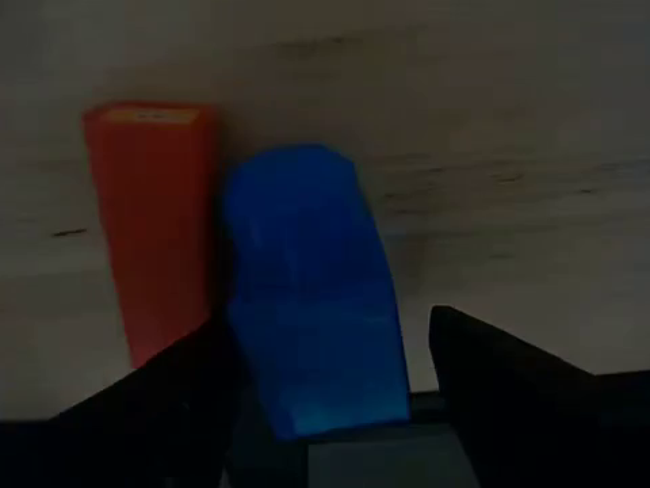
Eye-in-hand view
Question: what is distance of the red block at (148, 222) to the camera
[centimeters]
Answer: 9.2 cm

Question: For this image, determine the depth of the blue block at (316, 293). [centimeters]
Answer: 8.4 cm

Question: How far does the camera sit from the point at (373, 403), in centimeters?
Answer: 9.3 cm

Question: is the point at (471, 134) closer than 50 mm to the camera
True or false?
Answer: false

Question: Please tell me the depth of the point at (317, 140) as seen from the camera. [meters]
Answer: 0.103 m

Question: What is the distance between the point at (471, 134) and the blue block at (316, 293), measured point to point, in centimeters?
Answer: 5.4 cm

